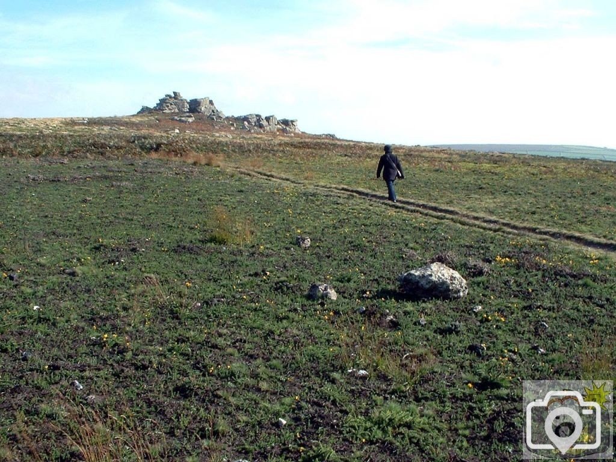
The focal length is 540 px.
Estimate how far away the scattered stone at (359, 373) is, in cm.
782.8
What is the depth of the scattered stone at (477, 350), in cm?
845.3
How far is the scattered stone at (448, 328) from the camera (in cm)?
918.8
